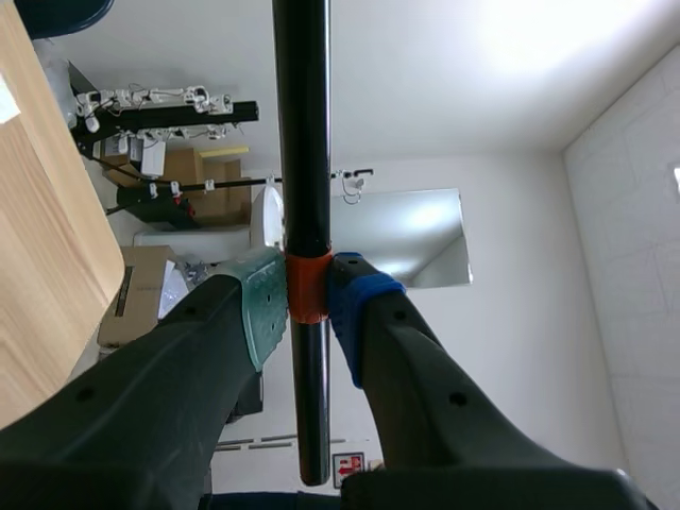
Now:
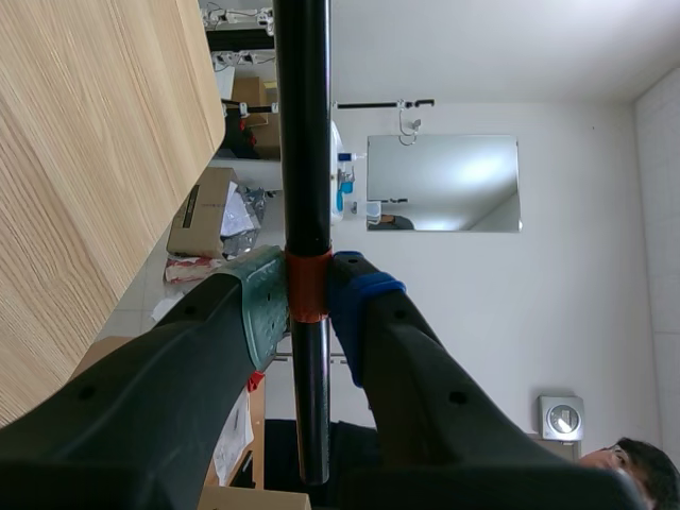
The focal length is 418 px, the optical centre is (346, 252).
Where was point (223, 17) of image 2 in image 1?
[147, 97]
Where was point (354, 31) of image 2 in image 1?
hidden
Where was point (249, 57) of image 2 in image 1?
[179, 133]
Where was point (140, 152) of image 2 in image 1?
out of view
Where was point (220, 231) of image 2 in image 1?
[157, 314]
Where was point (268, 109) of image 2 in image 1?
[202, 187]
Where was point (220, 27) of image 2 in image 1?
[145, 106]
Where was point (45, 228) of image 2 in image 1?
out of view
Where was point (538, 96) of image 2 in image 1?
[474, 150]
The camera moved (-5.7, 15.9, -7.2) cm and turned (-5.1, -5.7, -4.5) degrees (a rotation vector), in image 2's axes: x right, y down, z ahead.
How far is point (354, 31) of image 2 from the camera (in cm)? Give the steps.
Same point in image 1: hidden, so can't triangulate
Depth by eye ≈ 197.2 cm
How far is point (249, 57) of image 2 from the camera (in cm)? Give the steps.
Same point in image 1: (179, 133)
Lens distortion: small
Corrected for the turn = (179, 133) rotated by (5.1, 5.7, 4.5) degrees = (232, 85)
Shift in y = 85 - 57 = 28 px
Pixels from centre = 85 - 252 = -167 px
Depth = (focal length * move down - pixels from centre * move ahead) / shift = (418 * 15.9 - (-167) * (-7.2)) / 28 = (6646.2 - 1202.4) / 28 = 5443.8 / 28 = 194.4 cm
